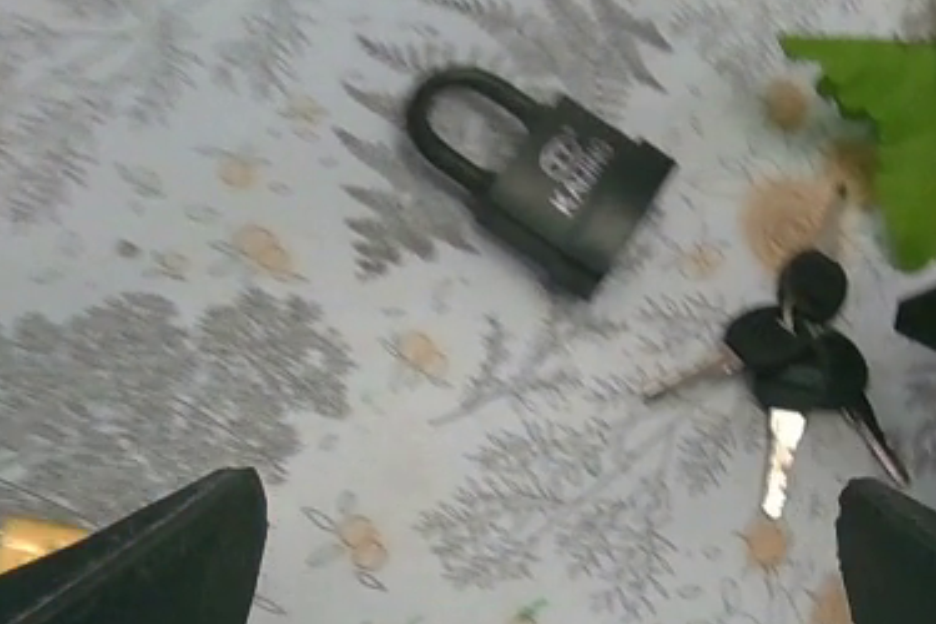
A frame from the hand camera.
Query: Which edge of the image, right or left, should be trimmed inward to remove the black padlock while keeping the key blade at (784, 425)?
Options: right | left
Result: left
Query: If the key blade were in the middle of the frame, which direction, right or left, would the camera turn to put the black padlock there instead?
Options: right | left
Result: left
